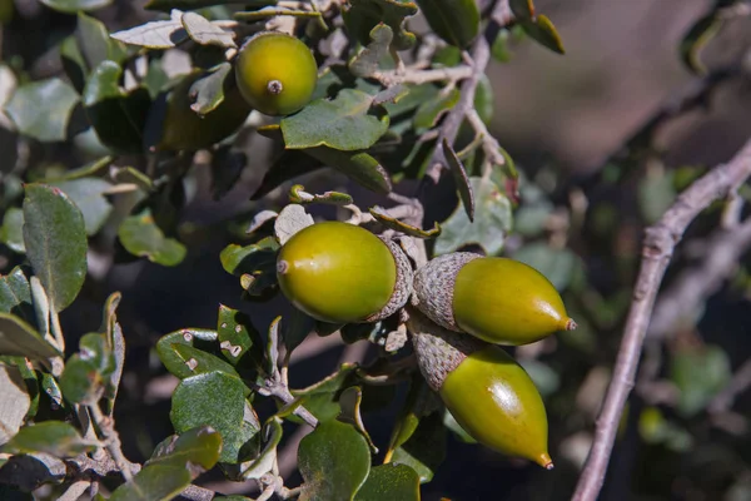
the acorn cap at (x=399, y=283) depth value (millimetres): 191
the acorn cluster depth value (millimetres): 193
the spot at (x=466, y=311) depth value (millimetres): 186
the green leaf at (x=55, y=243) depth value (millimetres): 193
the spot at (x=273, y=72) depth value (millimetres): 190
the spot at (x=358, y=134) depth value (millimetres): 198
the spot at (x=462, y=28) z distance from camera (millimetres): 225
